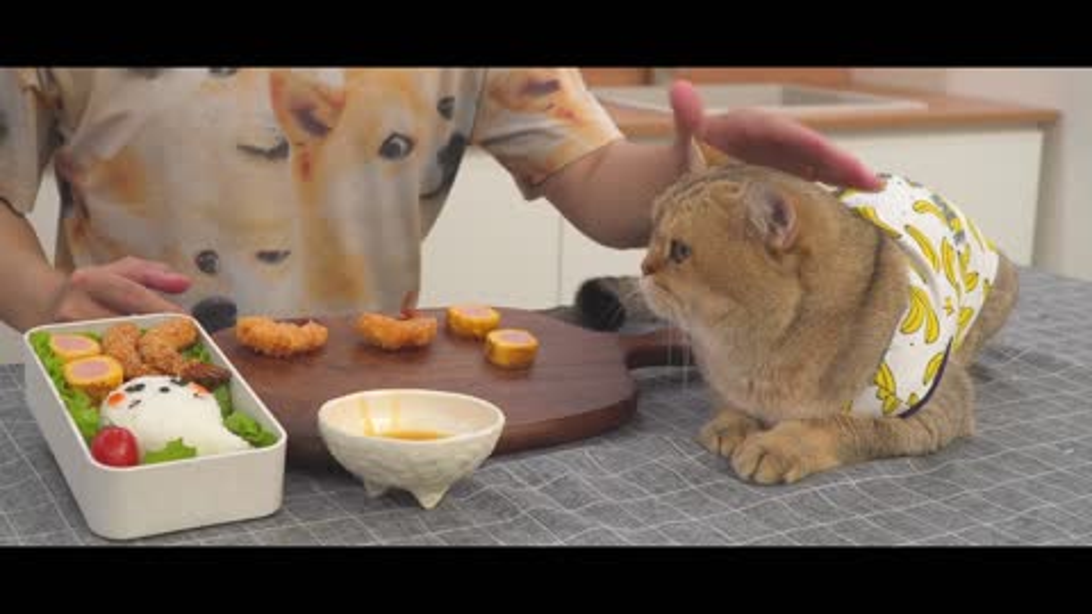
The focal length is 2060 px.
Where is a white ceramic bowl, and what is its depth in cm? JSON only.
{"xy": [410, 458], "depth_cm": 119.7}
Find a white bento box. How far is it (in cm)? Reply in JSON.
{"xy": [158, 480], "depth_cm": 116.2}
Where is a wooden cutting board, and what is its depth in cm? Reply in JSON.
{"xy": [460, 364], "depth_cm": 141.2}
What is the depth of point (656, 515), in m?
1.237
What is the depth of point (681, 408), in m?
1.438
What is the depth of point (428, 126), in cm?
169.9
